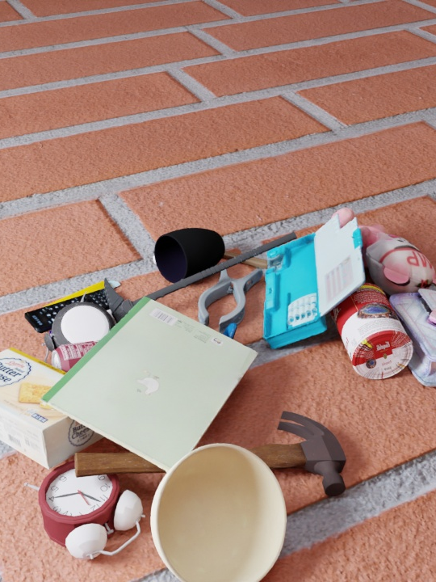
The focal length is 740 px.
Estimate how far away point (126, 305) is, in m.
1.151
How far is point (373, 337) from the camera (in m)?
1.019
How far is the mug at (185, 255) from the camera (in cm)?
123.8
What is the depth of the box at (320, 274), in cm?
113.8
